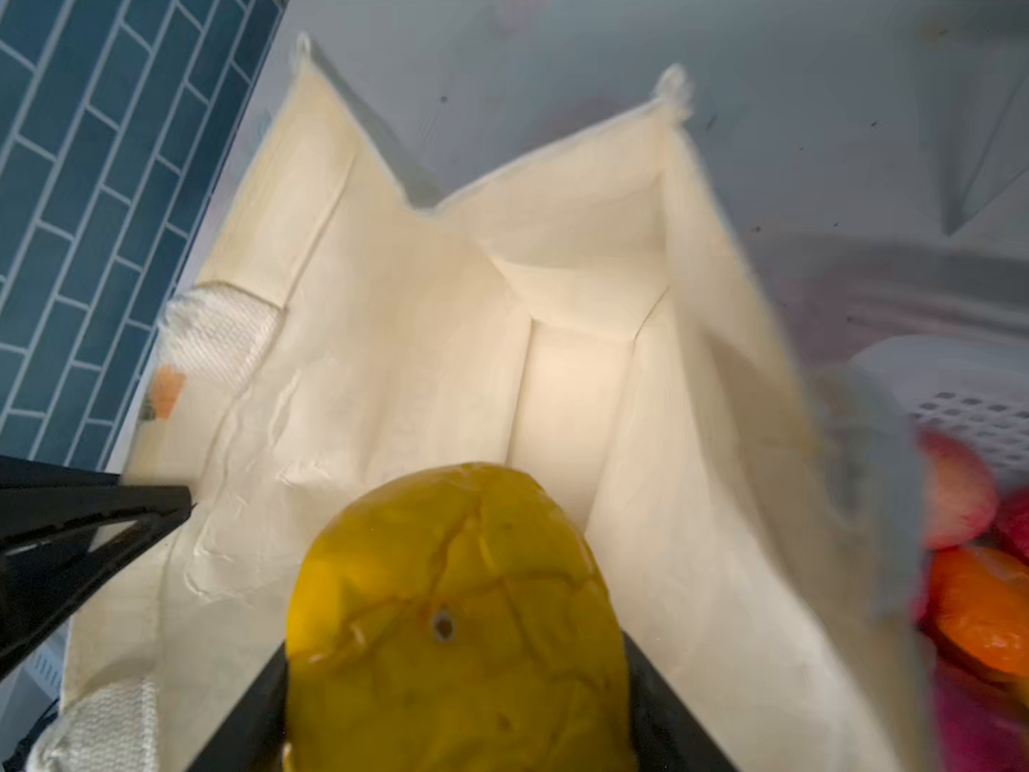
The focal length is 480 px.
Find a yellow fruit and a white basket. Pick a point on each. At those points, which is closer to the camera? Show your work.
Yellow fruit: pixel (459, 663), depth ≈ 7.2 cm
White basket: pixel (1013, 424), depth ≈ 25.0 cm
Depths: 7.2 < 25.0
Closer to the camera: yellow fruit
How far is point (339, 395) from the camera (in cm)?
23.7
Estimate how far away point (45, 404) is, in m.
0.552
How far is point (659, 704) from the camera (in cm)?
7.0
